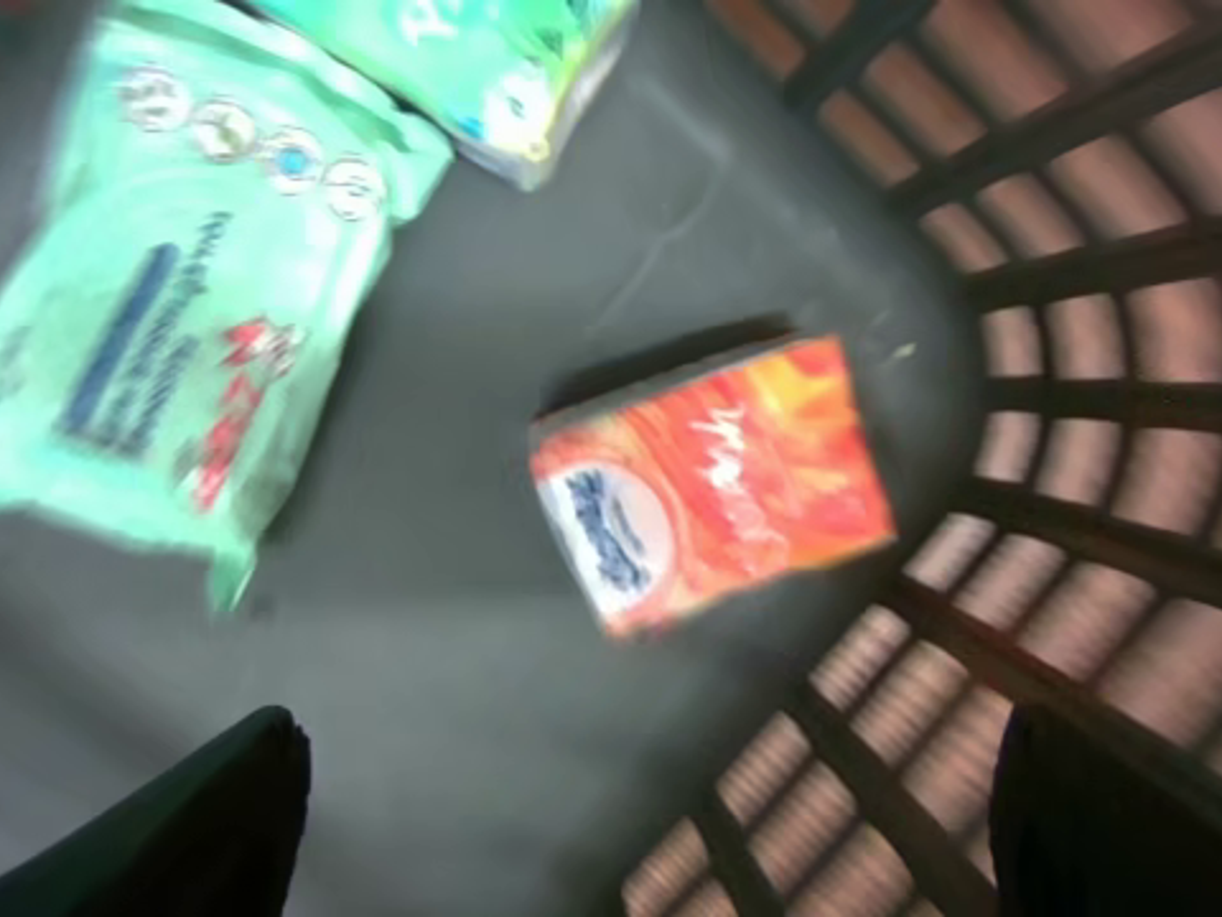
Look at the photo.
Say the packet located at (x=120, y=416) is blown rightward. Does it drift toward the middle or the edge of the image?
the middle
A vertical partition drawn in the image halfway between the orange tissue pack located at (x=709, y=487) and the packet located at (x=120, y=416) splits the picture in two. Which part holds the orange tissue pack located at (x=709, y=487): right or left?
right
